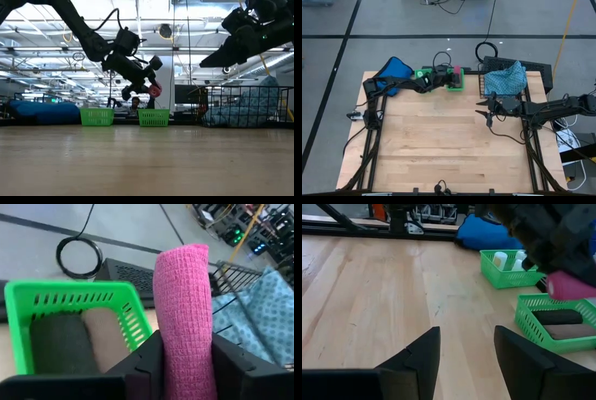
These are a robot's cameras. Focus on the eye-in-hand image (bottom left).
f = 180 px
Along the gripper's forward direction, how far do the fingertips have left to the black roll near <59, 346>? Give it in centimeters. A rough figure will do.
3
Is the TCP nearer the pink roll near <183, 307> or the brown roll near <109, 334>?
pink roll
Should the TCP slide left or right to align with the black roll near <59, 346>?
left
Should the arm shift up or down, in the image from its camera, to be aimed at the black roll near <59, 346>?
down
